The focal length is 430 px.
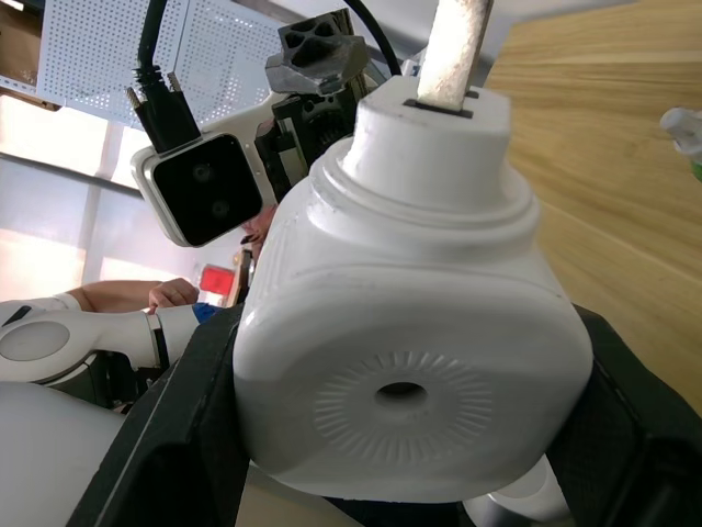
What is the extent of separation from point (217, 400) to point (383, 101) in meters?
0.052

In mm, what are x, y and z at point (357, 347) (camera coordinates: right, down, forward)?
(1, 13, 62)

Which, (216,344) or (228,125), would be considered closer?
(216,344)

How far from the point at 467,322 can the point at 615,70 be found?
1.513 ft

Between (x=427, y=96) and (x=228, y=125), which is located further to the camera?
(x=228, y=125)

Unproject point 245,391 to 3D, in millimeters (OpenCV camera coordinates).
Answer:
(-17, 21, 67)

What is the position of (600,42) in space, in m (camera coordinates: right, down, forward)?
(0.257, -0.225, 0.436)

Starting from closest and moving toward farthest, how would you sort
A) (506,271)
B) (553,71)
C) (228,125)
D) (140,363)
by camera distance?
1. (506,271)
2. (228,125)
3. (140,363)
4. (553,71)

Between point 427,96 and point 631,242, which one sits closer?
point 427,96

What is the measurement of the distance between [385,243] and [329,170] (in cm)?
1.6

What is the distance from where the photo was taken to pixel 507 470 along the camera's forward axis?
0.265 feet

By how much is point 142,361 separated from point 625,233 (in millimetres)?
400

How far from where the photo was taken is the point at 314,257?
6.4 cm

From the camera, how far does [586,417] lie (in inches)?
2.74

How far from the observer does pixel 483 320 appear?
6.0 centimetres

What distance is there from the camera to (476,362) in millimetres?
65

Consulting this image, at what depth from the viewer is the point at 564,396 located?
6.9 cm

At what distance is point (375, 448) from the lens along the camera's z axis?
0.257ft

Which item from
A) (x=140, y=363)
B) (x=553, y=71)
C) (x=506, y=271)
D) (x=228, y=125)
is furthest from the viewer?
(x=553, y=71)

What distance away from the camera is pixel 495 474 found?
82 millimetres

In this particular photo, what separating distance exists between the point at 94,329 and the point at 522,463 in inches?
13.01

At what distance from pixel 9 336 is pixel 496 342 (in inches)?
14.08

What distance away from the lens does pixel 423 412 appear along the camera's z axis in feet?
0.241
